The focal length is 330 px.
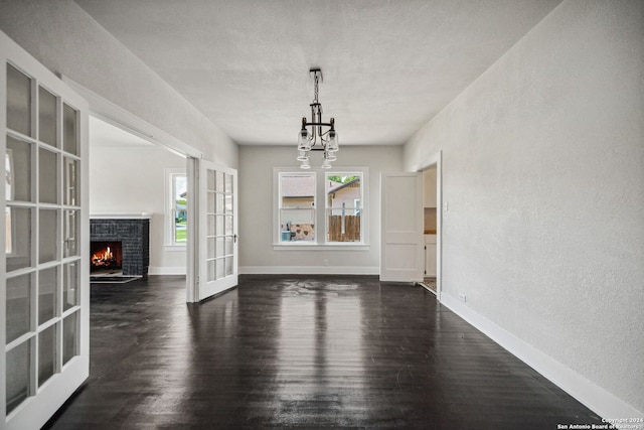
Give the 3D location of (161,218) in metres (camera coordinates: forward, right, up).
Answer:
(7.00, -3.45, -0.06)

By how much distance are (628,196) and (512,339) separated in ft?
5.35

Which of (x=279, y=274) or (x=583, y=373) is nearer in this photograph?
(x=583, y=373)

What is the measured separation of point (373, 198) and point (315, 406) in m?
5.22

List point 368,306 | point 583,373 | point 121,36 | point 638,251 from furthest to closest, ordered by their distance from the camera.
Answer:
point 368,306 → point 121,36 → point 583,373 → point 638,251

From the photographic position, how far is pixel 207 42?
2.76 m

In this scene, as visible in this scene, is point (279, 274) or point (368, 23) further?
point (279, 274)

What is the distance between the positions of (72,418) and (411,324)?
10.0 ft

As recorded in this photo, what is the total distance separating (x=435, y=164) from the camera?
16.9 feet

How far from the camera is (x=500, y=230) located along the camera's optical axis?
3.10 metres

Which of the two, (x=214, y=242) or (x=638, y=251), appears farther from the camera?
(x=214, y=242)

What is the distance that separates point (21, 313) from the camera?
175 cm

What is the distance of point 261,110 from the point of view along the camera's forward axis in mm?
4539

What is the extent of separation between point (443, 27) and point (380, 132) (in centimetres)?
326

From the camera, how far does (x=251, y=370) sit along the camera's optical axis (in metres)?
2.59

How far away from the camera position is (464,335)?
3.36 meters

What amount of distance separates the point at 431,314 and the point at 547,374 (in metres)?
1.67

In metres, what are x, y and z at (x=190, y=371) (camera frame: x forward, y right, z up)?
(2.59, -1.04, -1.24)

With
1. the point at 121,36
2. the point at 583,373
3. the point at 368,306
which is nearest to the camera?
the point at 583,373

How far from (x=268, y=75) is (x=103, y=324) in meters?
3.33

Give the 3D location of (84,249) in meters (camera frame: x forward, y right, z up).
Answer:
(2.28, -1.67, -0.24)

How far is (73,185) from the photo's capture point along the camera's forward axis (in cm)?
221

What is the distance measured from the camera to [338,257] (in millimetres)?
6934
